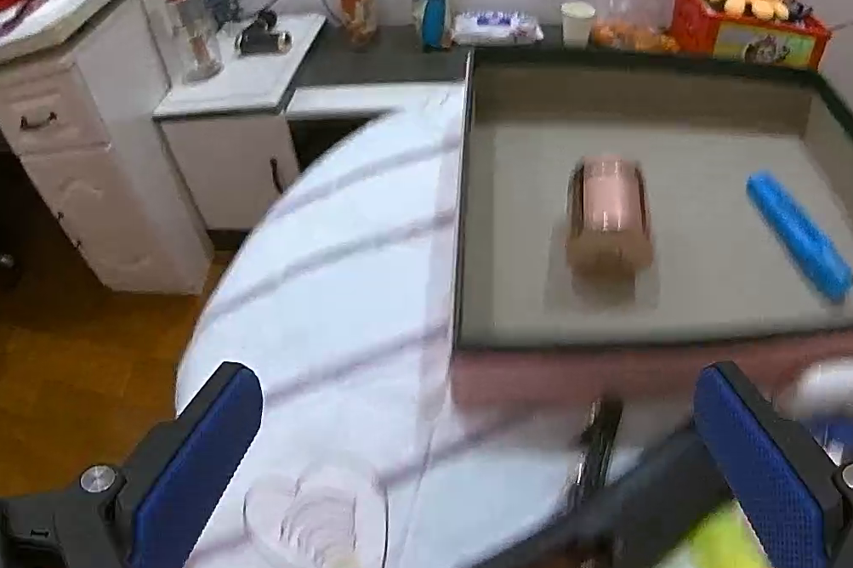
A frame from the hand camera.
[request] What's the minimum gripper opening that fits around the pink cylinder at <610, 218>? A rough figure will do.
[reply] about 42 millimeters
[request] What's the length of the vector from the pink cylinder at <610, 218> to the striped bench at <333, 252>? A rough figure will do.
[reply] about 154 millimeters
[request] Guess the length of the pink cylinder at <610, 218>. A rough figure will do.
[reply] about 69 millimeters
